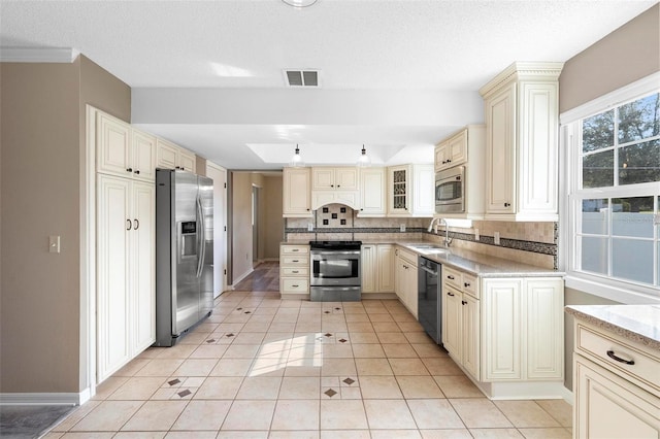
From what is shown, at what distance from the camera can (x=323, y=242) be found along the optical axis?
16.0 feet

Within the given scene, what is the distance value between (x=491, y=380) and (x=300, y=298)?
10.1ft

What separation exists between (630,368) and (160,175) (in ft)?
11.4

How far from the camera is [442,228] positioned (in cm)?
446

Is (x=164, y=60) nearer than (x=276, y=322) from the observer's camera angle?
Yes

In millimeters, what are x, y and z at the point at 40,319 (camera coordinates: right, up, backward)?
(-2000, -695, -2094)

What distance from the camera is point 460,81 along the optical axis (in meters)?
2.47

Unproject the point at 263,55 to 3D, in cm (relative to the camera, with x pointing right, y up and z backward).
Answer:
(-45, 112, -205)

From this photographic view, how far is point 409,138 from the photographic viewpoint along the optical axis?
3.14 m

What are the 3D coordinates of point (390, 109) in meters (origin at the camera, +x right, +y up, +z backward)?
(0.52, 0.95, -2.63)

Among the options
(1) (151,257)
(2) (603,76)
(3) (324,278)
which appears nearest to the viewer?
(2) (603,76)

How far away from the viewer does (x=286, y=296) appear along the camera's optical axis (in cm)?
478

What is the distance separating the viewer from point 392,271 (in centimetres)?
477

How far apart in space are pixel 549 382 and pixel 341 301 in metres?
2.86

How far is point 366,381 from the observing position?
2398 millimetres

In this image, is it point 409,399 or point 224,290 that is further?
point 224,290

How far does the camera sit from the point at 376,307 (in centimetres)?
438

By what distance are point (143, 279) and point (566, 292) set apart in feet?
11.5

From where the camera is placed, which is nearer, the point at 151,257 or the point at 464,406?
the point at 464,406

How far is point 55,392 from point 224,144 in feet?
8.21

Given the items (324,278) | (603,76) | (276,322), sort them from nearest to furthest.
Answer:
(603,76) → (276,322) → (324,278)

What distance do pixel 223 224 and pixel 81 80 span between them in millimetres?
3068

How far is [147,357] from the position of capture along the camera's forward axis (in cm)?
283
